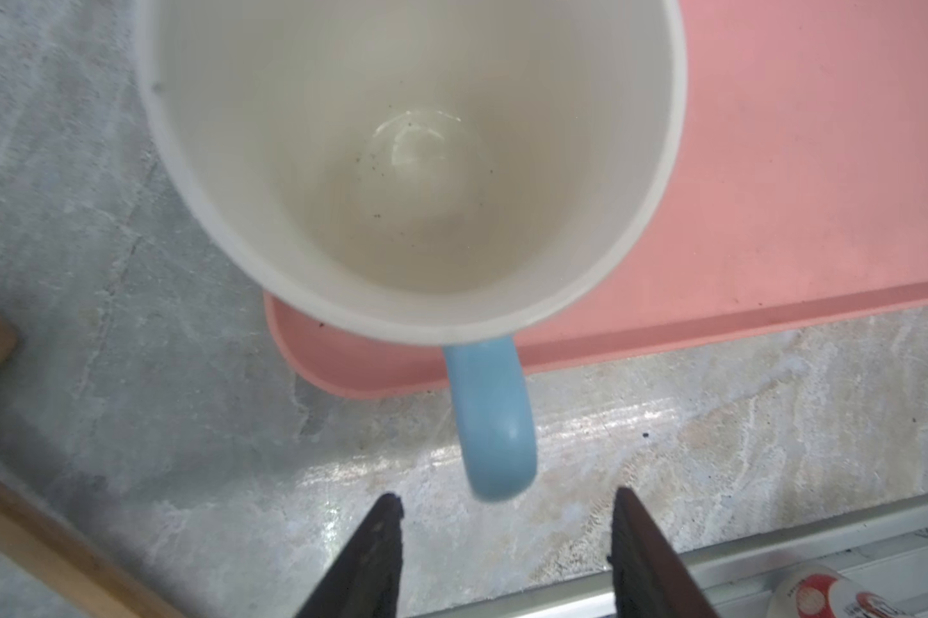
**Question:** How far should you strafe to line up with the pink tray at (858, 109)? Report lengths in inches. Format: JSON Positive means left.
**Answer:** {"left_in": -6.5}

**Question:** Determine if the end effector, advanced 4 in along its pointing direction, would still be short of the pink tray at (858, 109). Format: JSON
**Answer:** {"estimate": true}

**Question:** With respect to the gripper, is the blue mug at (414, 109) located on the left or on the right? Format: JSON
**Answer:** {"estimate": "left"}

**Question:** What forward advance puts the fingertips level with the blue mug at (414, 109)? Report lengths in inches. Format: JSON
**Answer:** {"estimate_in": 3.6}

